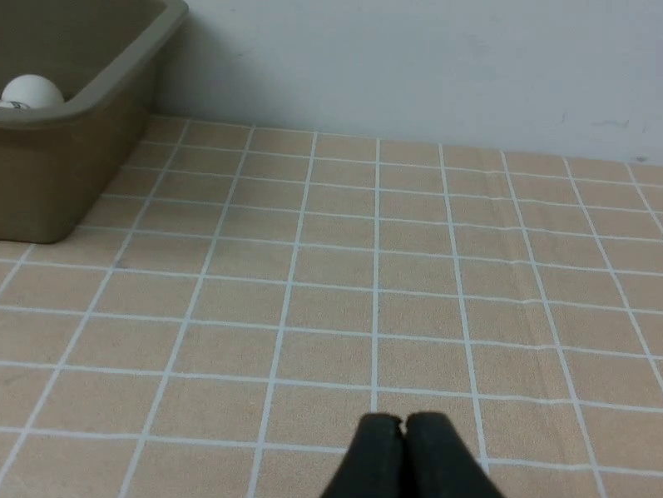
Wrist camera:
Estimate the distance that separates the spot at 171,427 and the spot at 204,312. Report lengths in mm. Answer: Roughly 80mm
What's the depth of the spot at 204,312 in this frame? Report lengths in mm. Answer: Roughly 392mm
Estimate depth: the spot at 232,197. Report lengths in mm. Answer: Roughly 494mm
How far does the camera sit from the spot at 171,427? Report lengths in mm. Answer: Roughly 326mm
